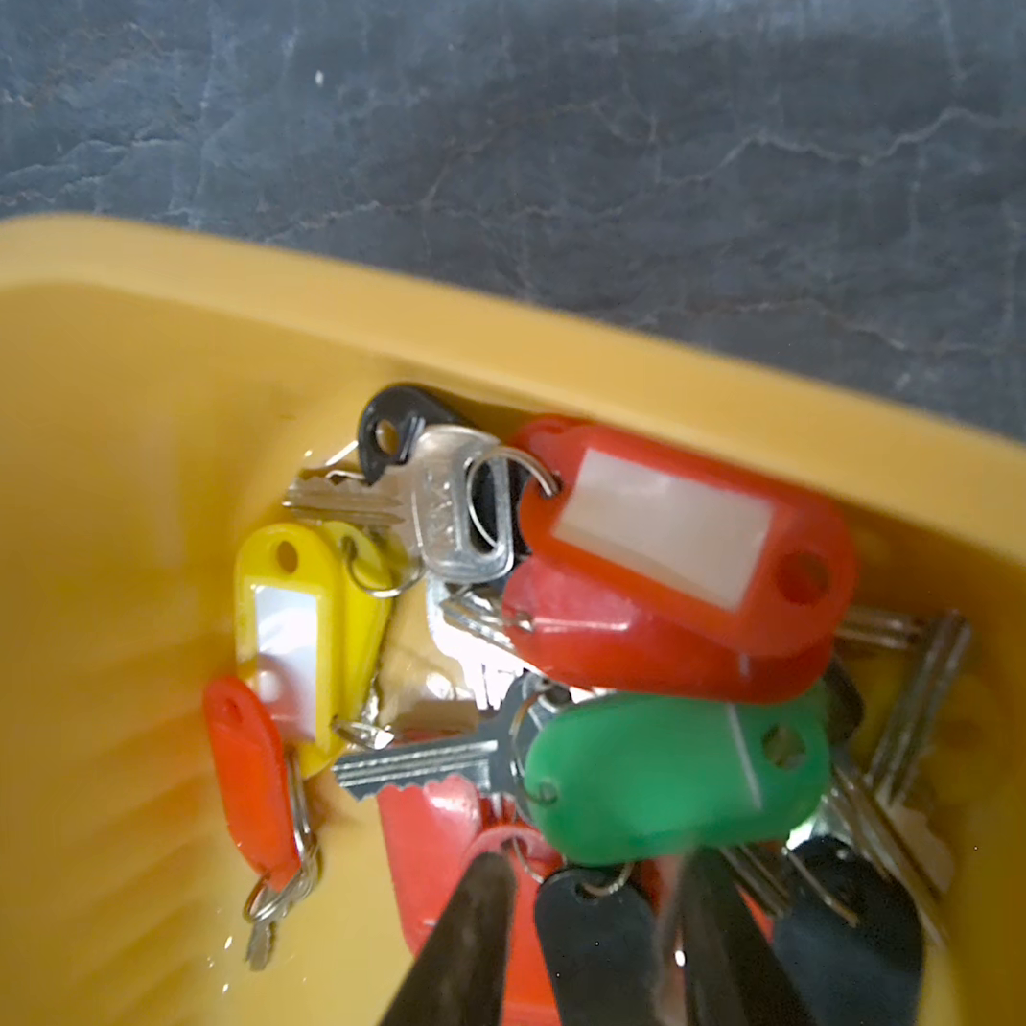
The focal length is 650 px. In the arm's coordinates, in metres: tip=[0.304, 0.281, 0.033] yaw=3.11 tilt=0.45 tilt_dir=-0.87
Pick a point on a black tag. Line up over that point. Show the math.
Black tag: pixel (596, 964)
Spot straight below the gripper: (607, 847)
Gap right in the picture: about -0.003 m
Gap up in the picture: about -0.023 m
Picture right, in the arm's axes = (cos(yaw), sin(yaw)) = (cos(3.11), sin(3.11)) = (-1.000, 0.032)
Picture up, in the arm's axes = (-sin(yaw), cos(yaw)) = (-0.032, -1.000)
Move = gap right * picture right + gap up * picture up = -0.003 * (-1.000, 0.032) + (-0.023) * (-0.032, -1.000) = (0.004, 0.023) m
Goal = tip + move = (0.304, 0.281) + (0.004, 0.023) = (0.308, 0.304) m
Distance to move = sqrt(0.004^2 + 0.023^2) = 0.023 m
Lined up to begin with (within 0.02 m)? 0.023 >= 0.02, so no
